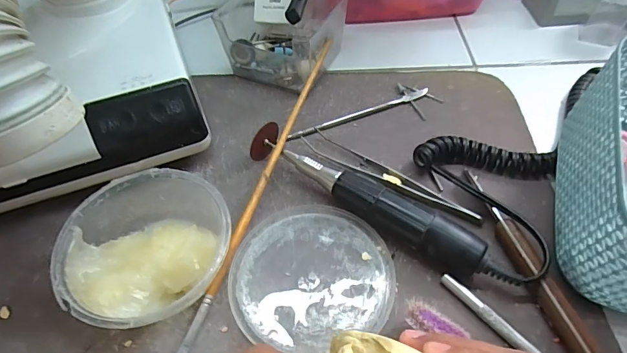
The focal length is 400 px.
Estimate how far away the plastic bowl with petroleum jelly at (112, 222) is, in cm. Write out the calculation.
Edge pixels: (52, 250), (227, 250)
Physical size parallel to the image plane ≈ 11.3 cm
Size in pixels = 227 − 52 = 175 px
Depth = focal length × physical size ÷ size in pixels = 400 × 11.3 ÷ 175 = 25.8 cm
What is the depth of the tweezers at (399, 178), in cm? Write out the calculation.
Edge pixels: (303, 130), (476, 224)
Physical size parallel to the image plane ≈ 15.0 cm
Size in pixels = √((476 − 303)² + (224 − 130)²) = 197 px
Depth = focal length × physical size ÷ size in pixels = 400 × 15.0 ÷ 197 = 30.5 cm
